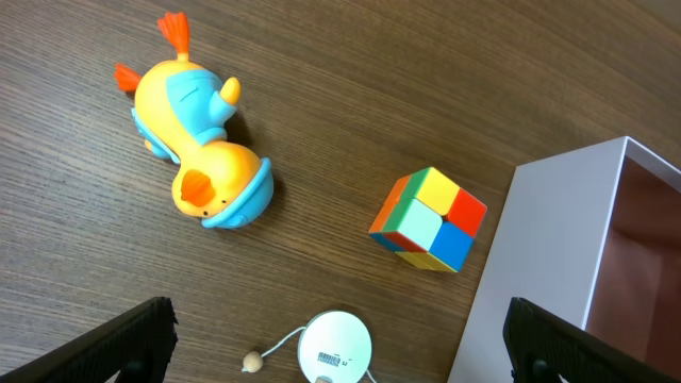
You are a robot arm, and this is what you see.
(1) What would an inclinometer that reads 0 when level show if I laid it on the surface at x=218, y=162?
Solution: About 14°.
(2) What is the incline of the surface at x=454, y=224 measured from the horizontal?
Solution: About 2°.
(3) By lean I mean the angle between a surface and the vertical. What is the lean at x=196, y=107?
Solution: About 73°.
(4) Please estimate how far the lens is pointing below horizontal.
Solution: About 71°.
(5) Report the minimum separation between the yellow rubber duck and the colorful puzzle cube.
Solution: About 74 millimeters.
